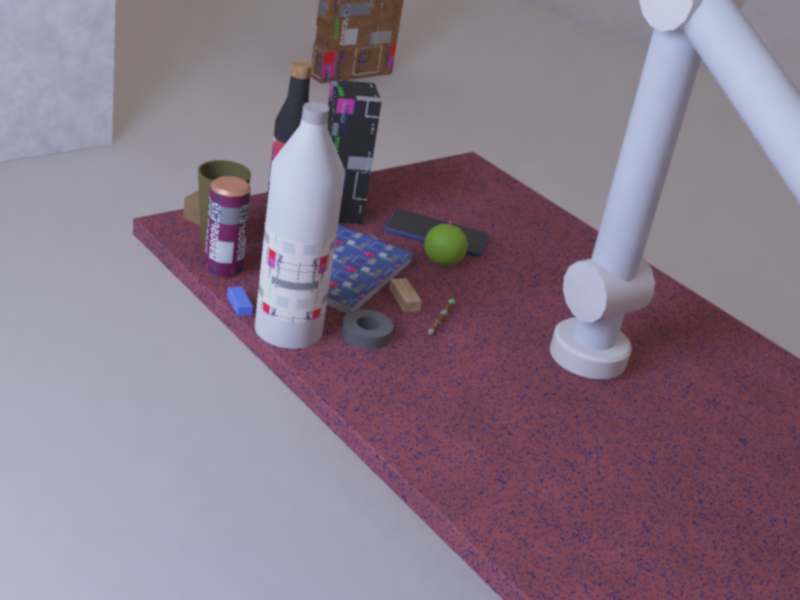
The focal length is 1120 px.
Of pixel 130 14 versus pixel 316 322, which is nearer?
pixel 316 322

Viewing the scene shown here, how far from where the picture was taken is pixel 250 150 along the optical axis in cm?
344.7

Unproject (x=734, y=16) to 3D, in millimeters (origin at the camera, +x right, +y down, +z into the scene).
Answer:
(358, -303, 1201)

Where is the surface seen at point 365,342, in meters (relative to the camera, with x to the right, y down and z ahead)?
(-0.044, 0.055, 1.447)

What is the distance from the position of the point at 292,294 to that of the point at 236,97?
8.274 feet

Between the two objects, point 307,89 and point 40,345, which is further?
point 40,345

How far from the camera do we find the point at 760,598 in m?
1.176

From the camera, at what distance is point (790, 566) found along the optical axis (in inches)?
48.26

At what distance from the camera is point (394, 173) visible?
6.279 ft

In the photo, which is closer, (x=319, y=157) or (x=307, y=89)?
(x=319, y=157)

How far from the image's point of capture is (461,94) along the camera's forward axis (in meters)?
4.129

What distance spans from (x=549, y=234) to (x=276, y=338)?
1.892 ft

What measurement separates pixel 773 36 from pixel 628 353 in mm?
3573

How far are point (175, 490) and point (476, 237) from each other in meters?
0.811

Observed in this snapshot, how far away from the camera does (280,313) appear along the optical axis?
4.600 feet

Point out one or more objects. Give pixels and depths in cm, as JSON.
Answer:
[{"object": "block", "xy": [240, 301], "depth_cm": 147.3}, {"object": "bottle", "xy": [300, 234], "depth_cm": 134.1}]

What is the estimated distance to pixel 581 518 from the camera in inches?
48.78

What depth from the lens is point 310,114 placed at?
1293 millimetres
